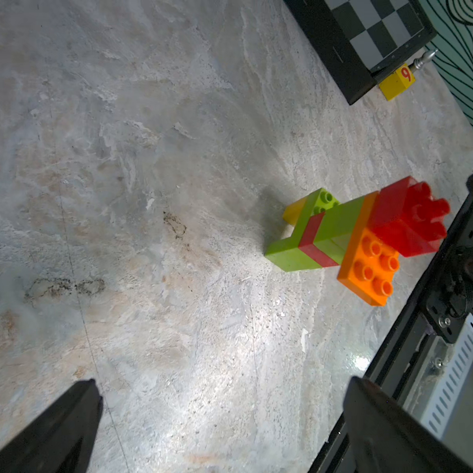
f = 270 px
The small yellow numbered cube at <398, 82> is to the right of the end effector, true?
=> yes
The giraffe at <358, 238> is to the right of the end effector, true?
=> yes
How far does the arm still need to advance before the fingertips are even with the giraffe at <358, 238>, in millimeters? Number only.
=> 102
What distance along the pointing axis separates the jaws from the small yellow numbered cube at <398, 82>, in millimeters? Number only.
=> 360
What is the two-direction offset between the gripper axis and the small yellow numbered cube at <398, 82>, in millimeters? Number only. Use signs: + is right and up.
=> [248, 105]
